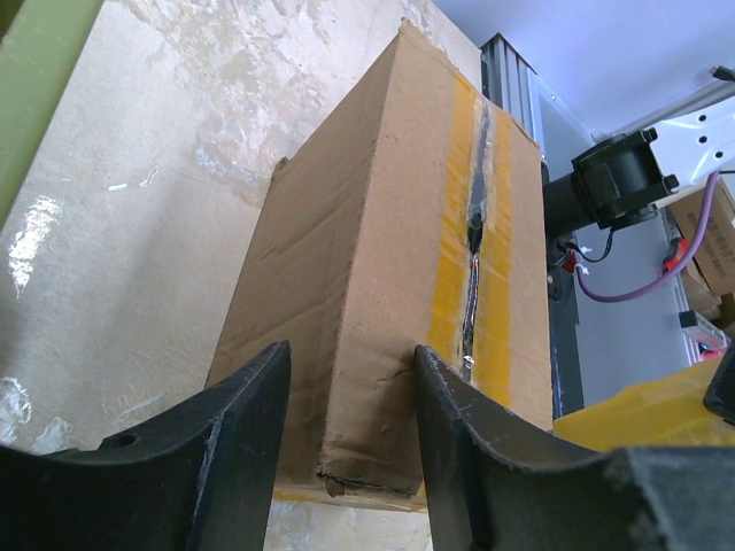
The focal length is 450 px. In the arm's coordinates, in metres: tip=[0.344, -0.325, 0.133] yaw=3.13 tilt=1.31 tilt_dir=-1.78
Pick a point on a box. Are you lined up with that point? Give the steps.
Box: at (356, 274)
Where the gripper would land if lowered vertically: (350, 353)
Error right in the image ≈ -0.006 m
Error up in the image ≈ 0.022 m
Image right, in the arm's axes = (cos(yaw), sin(yaw)) = (cos(3.13), sin(3.13)) = (-1.000, 0.012)
Image up, in the arm's axes = (-sin(yaw), cos(yaw)) = (-0.012, -1.000)
Move = error right × image right + error up × image up = -0.006 × (-1.000, 0.012) + 0.022 × (-0.012, -1.000) = (0.006, -0.022) m
New position = tip + move = (0.344, -0.325) + (0.006, -0.022) = (0.350, -0.347) m
Length of the move = √(0.006² + (-0.022)²) = 0.023 m
Lined up (within 0.02 m)? 0.023 ≥ 0.02, so no
